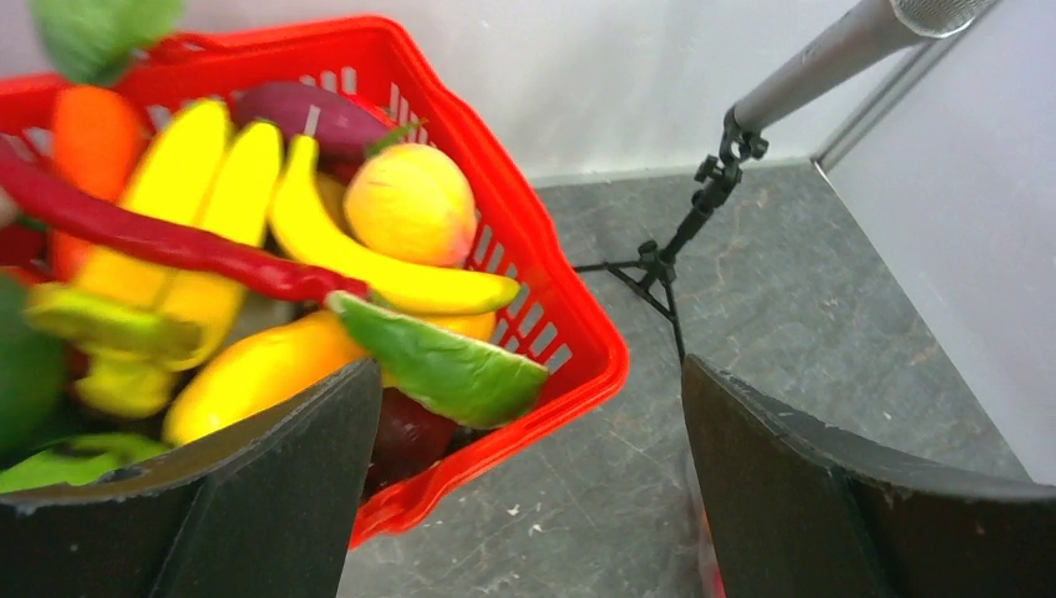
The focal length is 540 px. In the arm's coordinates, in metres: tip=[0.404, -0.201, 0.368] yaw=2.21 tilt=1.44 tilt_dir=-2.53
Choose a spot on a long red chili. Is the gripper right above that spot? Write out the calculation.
Long red chili: at (160, 242)
Going straight down, the gripper lands at: (474, 470)
Gap right in the picture ≈ -0.162 m
Gap up in the picture ≈ 0.101 m
Picture right, in the arm's axes = (cos(yaw), sin(yaw)) = (cos(2.21), sin(2.21)) = (-0.597, 0.803)
Picture up, in the arm's axes = (-sin(yaw), cos(yaw)) = (-0.803, -0.597)
Move = gap right × picture right + gap up × picture up = -0.162 × (-0.597, 0.803) + 0.101 × (-0.803, -0.597) = (0.016, -0.190) m
Target = tip + move = (0.404, -0.201) + (0.016, -0.190) = (0.420, -0.391) m
Length of the move = √(0.016² + (-0.190)²) = 0.191 m
Lined up (within 0.02 m)? 0.191 ≥ 0.02, so no
